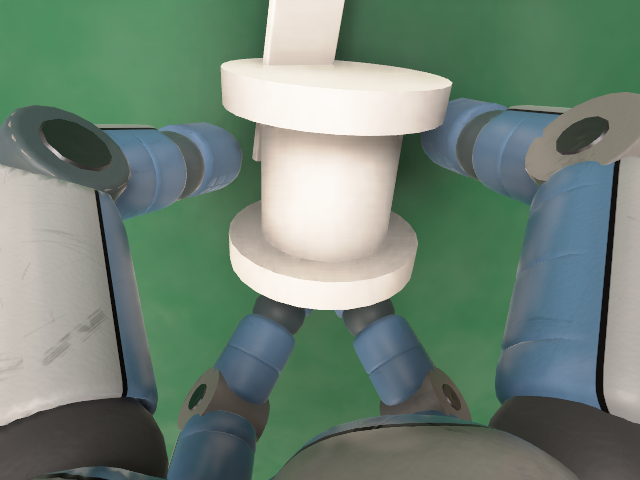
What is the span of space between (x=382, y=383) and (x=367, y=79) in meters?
0.092

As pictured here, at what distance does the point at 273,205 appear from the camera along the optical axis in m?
0.124

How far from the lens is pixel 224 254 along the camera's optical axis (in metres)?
0.194

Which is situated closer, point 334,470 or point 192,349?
point 334,470

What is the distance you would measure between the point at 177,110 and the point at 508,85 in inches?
5.00

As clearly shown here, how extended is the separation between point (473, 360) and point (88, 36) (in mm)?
240

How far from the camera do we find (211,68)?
150mm

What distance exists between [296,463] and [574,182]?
2.38 inches

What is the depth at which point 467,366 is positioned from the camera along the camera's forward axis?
23.7 cm

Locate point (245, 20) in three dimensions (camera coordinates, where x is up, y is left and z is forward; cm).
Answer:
(7.7, 2.6, 14.1)

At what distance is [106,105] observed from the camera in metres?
0.157

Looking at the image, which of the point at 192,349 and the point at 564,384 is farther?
the point at 192,349

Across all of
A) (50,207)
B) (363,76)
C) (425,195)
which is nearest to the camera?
(50,207)

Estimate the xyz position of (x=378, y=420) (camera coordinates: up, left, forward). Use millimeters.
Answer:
(-17, -6, 39)

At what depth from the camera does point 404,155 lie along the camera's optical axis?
6.61 inches

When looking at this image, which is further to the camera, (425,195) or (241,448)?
(425,195)

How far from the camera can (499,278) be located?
0.203m

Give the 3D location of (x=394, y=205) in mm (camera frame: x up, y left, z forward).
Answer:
(15, -33, 180)

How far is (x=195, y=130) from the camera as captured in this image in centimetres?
11.5

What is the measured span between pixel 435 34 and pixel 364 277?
0.092 meters

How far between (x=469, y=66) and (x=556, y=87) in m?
0.035

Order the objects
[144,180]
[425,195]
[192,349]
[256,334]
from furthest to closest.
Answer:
[192,349] > [425,195] > [256,334] > [144,180]

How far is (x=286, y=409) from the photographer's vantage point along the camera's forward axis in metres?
0.259
